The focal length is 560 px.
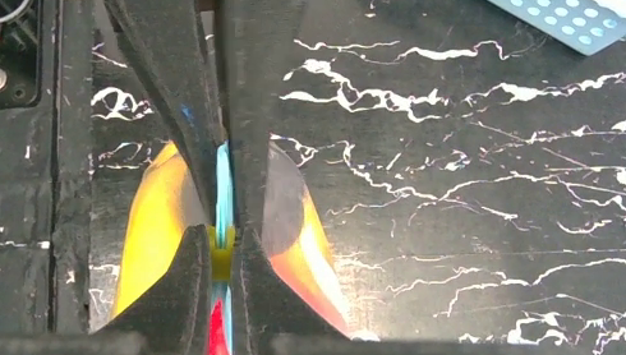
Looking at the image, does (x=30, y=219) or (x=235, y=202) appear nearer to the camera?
(x=235, y=202)

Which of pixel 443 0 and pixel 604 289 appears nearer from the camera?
pixel 604 289

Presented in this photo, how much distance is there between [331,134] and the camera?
0.444 m

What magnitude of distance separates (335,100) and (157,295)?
368 mm

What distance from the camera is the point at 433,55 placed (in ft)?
1.527

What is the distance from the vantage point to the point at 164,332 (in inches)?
3.06

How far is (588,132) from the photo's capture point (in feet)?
1.530

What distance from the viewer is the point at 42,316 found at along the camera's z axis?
1.296ft

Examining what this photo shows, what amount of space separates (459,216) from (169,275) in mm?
365

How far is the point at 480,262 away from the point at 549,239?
2.19 inches

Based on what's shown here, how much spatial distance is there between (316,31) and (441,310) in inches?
9.41

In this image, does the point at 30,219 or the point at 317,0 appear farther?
the point at 317,0

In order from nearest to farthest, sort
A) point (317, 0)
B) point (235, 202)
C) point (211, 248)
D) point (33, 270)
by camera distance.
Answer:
point (211, 248)
point (235, 202)
point (33, 270)
point (317, 0)

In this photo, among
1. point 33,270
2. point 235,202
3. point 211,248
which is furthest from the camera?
point 33,270

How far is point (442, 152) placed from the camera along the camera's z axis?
0.451m

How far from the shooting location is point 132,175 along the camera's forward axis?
42.0cm

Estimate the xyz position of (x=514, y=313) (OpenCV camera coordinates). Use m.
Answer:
(0.145, 0.100, 0.433)

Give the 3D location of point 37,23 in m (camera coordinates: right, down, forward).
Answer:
(-0.230, -0.129, 0.431)

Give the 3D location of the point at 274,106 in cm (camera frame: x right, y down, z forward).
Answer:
(-1.0, -1.8, 13.8)

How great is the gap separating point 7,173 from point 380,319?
1.019 ft

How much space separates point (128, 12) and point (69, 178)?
34.1 centimetres

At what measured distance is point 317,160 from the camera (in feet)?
1.439

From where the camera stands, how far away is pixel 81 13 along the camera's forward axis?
0.442 m
